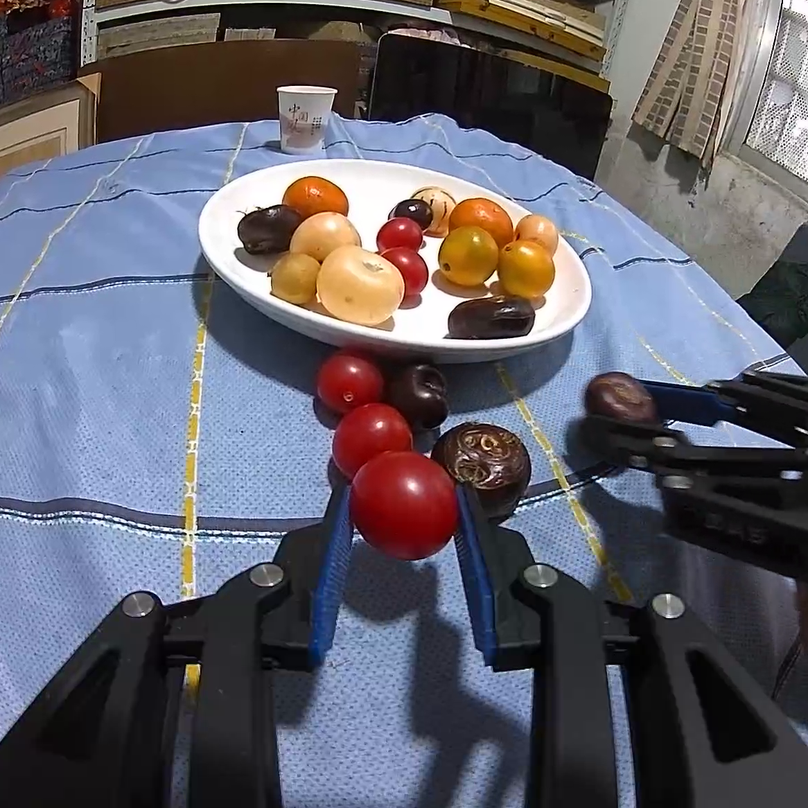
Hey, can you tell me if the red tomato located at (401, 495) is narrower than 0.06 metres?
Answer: yes
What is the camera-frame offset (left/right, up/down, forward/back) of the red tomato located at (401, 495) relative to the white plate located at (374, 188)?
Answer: right by 0.023 metres, then down by 0.200 metres, then back by 0.234 metres
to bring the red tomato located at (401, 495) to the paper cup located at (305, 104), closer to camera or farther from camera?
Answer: farther
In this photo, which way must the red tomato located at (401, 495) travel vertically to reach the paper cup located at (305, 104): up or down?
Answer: up
